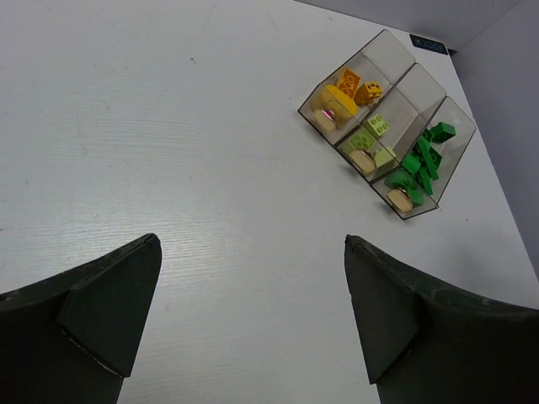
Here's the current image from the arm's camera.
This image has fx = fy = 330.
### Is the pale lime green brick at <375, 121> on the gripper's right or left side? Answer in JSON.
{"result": "right"}

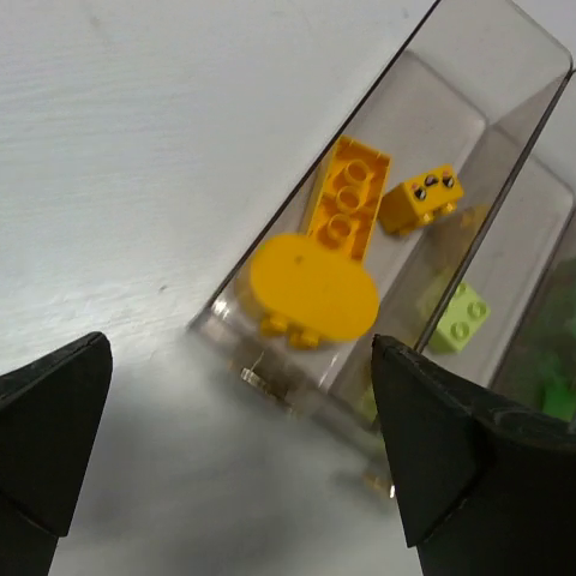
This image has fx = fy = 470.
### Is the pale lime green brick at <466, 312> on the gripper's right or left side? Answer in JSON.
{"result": "right"}

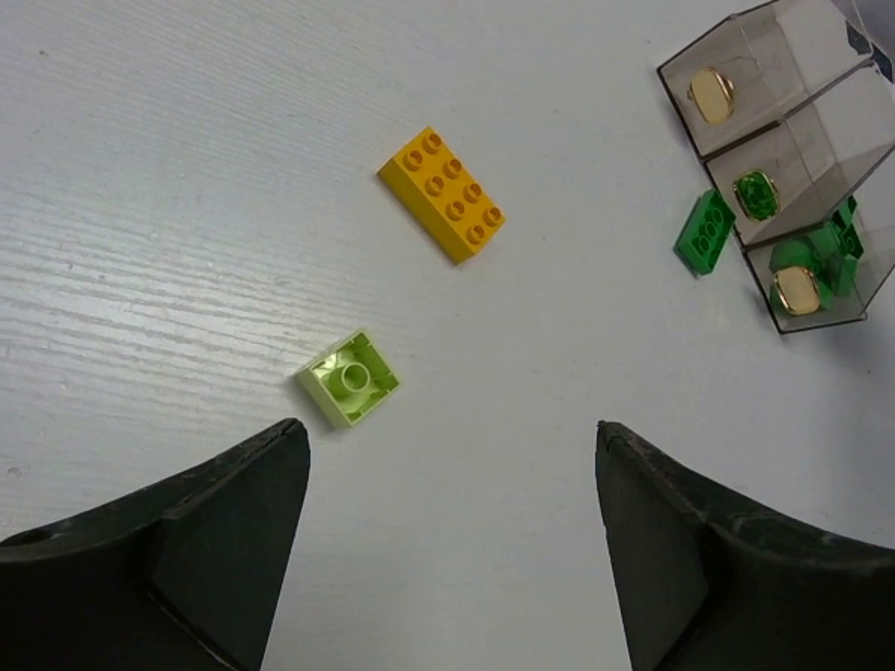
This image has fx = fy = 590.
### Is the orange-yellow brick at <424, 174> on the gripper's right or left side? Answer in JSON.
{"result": "left"}

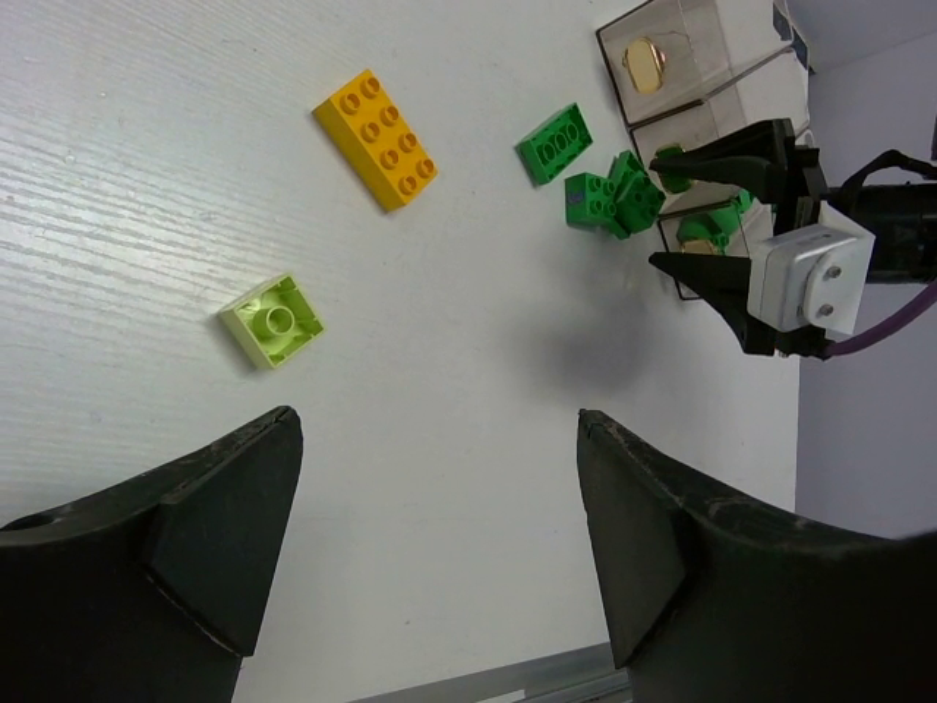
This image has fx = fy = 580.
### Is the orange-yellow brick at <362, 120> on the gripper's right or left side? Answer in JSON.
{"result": "left"}

